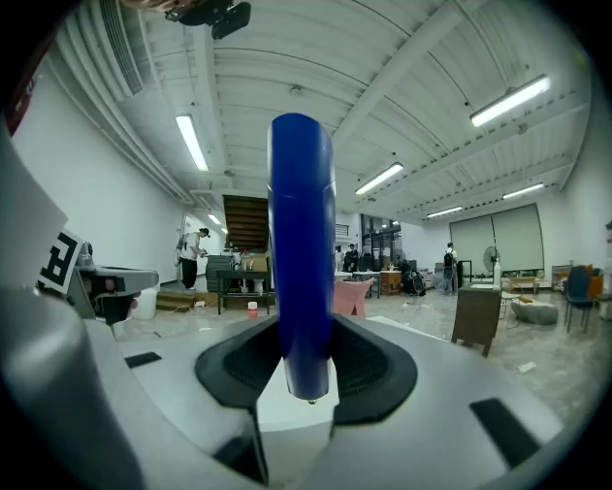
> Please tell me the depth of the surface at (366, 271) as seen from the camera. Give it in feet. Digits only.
14.7
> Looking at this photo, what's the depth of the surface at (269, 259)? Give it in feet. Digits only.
11.6
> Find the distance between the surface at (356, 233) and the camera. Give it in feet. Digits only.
20.1
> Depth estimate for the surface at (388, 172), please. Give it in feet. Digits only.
7.0
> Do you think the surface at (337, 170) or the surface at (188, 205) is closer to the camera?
surface at (337, 170)
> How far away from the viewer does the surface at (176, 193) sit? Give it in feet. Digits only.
9.4
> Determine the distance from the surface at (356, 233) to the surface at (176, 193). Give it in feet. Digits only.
21.1
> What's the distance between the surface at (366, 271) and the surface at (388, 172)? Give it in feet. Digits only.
10.4
